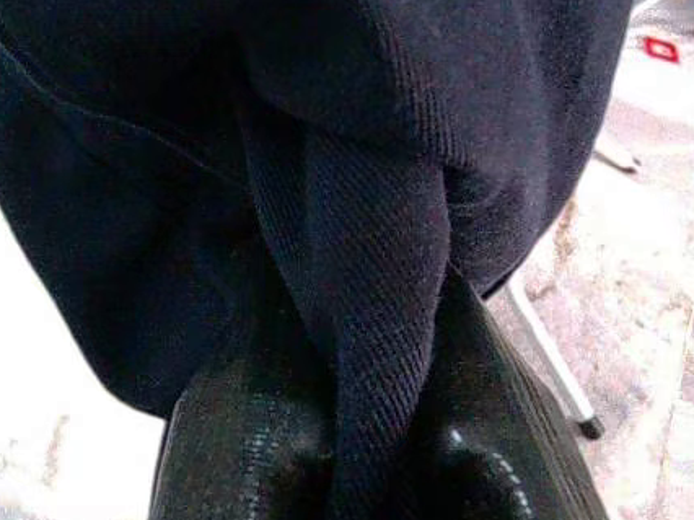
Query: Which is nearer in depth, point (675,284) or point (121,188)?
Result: point (121,188)
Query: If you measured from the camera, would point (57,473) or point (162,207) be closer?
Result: point (162,207)
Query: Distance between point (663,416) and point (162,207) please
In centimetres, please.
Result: 100.0 centimetres
